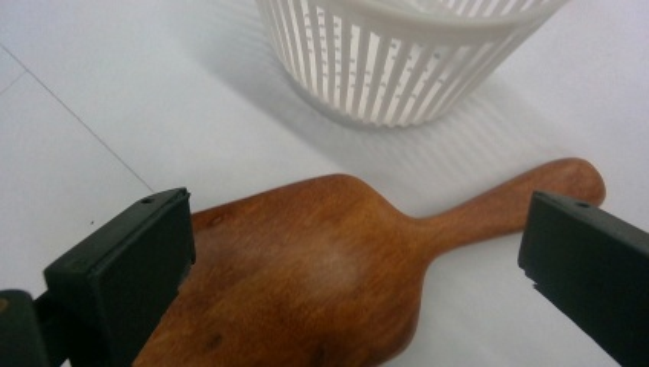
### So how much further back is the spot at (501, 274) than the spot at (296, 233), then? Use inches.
The depth of the spot at (501, 274) minus the depth of the spot at (296, 233) comes out to 1.4 in.

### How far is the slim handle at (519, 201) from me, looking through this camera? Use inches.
Measured from the camera, the slim handle at (519, 201) is 6.1 in away.

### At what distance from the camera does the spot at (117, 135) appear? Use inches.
Along the camera's viewing axis, the spot at (117, 135) is 7.6 in out.

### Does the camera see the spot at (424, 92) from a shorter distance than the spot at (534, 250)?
no

